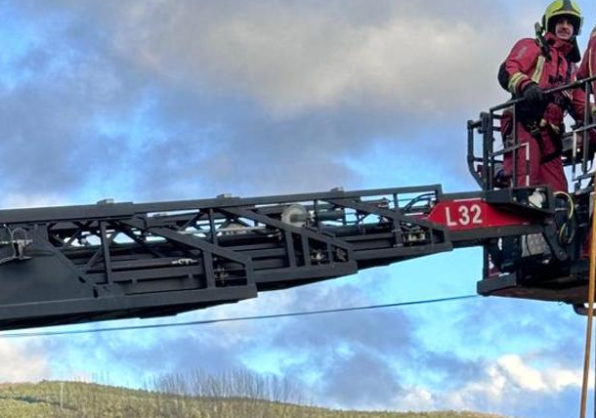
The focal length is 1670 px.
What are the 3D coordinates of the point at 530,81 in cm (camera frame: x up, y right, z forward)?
(98, 179, 1275)

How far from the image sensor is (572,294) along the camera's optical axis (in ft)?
42.3

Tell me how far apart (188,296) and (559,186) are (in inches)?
125

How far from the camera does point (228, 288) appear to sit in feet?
38.7

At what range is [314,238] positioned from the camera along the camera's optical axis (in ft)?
39.7

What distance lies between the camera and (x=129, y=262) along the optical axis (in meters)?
11.6

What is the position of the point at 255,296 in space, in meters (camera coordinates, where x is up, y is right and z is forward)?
(-0.62, -0.30, 11.82)

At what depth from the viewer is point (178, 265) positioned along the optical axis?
1174cm

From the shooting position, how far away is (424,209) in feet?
41.4

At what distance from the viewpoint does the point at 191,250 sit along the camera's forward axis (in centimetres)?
1180

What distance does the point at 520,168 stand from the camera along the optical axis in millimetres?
13134

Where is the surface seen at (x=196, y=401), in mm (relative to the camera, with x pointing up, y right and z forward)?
(-8251, -4309, 71834)

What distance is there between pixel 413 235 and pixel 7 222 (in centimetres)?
311

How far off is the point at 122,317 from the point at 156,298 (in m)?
0.46

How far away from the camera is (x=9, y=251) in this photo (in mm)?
11160

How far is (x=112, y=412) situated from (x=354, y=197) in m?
69.1

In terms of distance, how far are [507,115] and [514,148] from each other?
0.98 feet

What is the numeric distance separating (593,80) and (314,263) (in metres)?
2.44
